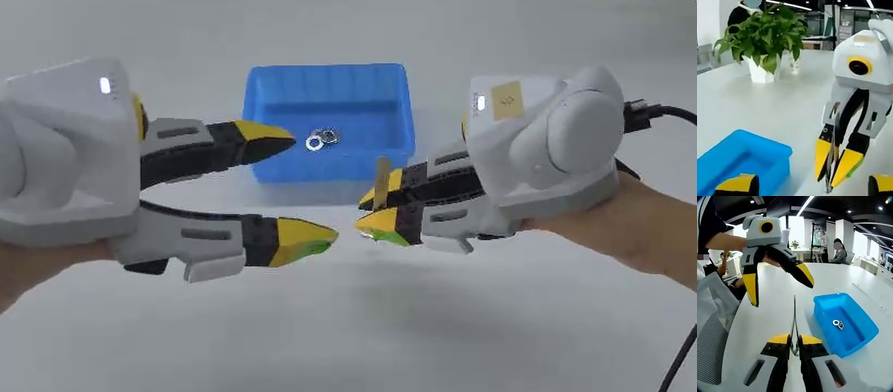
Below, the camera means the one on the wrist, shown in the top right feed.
Q1. how far past the spot at pixel (796,163) is the spot at pixel (787,99), depth-wise
In cm, please.
A1. 26.8cm.

Q2. Is it the spot at pixel (732,67) or the potted plant at pixel (764,38) that's closer to the camera?
A2. The potted plant at pixel (764,38).

Q3. i need the depth for the spot at pixel (849,156)
In cm, please.
A3. 16.2cm.

Q4. how far apart the spot at pixel (849,156) and the potted plant at pixel (764,38)
In cm, please.
A4. 49.0cm.

Q5. Which one is farther, camera-wise: the spot at pixel (774,155) or the spot at pixel (876,108)?
A5. The spot at pixel (774,155).

Q6. How much is the distance from the spot at pixel (732,67) to the spot at pixel (876,108) in cm?
A6. 109.5cm.

